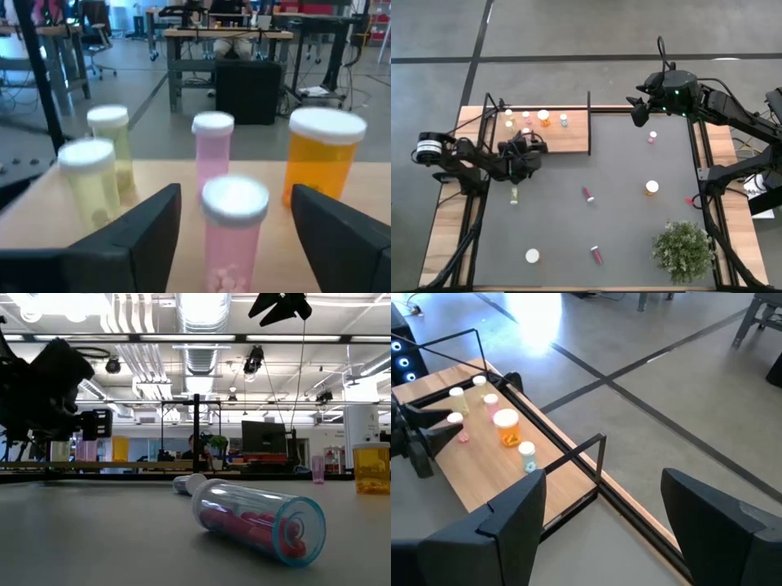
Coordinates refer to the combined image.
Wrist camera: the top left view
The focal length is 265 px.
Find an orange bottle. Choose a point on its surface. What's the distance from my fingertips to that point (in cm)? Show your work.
Where the fingertips would meet: pixel (237, 195), depth ≈ 11.0 cm
Orange bottle: pixel (323, 159), depth ≈ 16.2 cm
Forward = object depth - fingertip depth = 16.2 - 11.0 = 5.2 cm
Right of the fingertips ≈ 5.7 cm
Down from the fingertips ≈ -1.3 cm
Distance = √(forward² + right² + down²) = √(5.2² + 5.7² + (-1.3)²) = 7.8 cm
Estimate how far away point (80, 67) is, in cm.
315.0
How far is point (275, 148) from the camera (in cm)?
217.9
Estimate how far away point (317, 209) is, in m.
0.083
